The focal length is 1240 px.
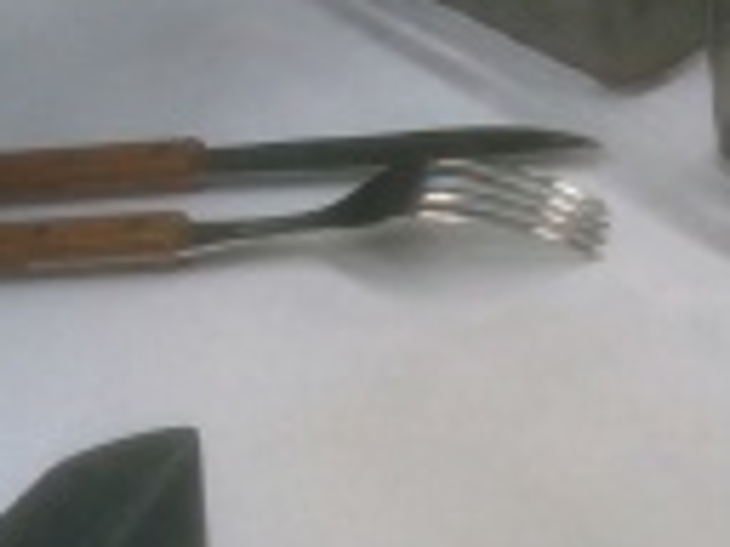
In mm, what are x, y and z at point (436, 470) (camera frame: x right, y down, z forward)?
(14, 39, 243)

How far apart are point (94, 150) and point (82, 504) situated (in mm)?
276

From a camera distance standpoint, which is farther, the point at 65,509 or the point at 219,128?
the point at 219,128

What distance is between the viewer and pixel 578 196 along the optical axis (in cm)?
29.1

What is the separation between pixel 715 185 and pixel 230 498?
0.133 meters

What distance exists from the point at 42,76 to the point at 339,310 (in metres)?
0.168

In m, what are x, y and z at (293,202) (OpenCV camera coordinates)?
(-0.017, -0.017, 0.326)

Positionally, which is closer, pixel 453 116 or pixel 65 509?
pixel 65 509

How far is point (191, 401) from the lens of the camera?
0.277m

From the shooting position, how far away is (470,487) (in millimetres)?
237

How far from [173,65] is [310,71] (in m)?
0.048

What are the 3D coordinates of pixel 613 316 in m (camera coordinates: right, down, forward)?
(0.054, 0.009, 0.264)

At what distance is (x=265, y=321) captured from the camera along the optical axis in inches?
11.47

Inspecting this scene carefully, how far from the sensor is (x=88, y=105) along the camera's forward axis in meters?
0.389

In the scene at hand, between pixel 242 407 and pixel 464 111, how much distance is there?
0.112 m

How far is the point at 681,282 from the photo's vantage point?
265 millimetres

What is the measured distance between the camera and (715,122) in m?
0.288

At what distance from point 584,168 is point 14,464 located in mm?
149

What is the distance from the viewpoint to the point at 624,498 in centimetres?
22.5

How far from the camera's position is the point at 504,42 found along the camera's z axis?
359 millimetres
